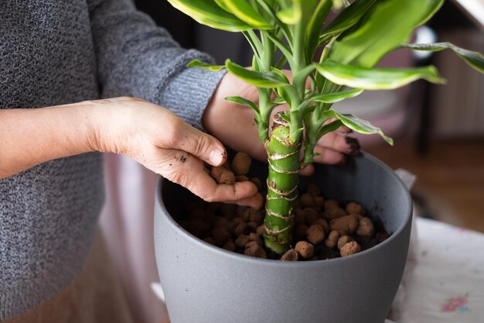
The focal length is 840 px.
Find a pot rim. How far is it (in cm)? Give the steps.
Pixel: (294, 262)
Opposite edges: (185, 237), (410, 221)
Span in pixels = √((410 - 185)² + (237 - 221)²) = 226 px
Physical span ≈ 14.8 cm
Distance = focal length × physical span / span in pixels = 840 × 14.8 / 226 = 55.0 cm
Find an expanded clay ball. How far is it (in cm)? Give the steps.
Pixel: (345, 224)
Opposite edges: (329, 224), (357, 224)
Span in pixels = 357 - 329 = 28 px
Physical span ≈ 2.1 cm
Distance = focal length × physical span / span in pixels = 840 × 2.1 / 28 = 63.0 cm
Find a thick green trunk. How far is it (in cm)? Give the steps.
Pixel: (281, 187)
Opposite edges: (279, 253), (282, 118)
Span in pixels = √((282 - 279)² + (253 - 118)²) = 135 px
Physical span ≈ 9.7 cm
Distance = focal length × physical span / span in pixels = 840 × 9.7 / 135 = 60.4 cm
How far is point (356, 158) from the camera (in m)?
0.686
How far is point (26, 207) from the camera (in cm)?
68.8
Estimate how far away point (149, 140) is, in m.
0.584
